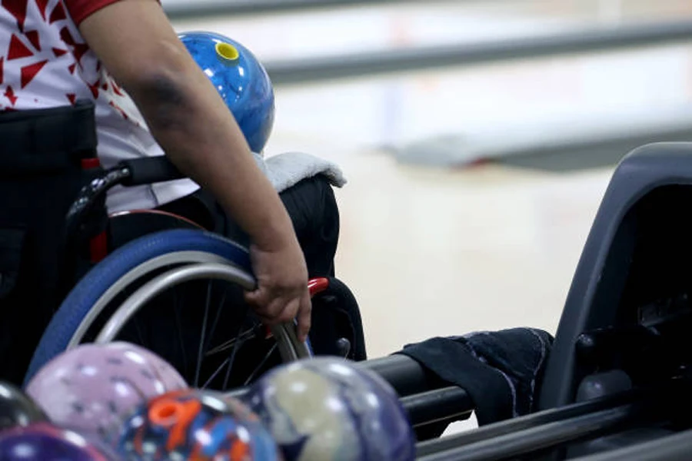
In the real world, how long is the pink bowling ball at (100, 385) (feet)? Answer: It measures roughly 0.6 ft.
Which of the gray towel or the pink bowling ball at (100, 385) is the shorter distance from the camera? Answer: It's the pink bowling ball.
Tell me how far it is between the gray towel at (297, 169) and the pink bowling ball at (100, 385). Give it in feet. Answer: ~3.6 ft
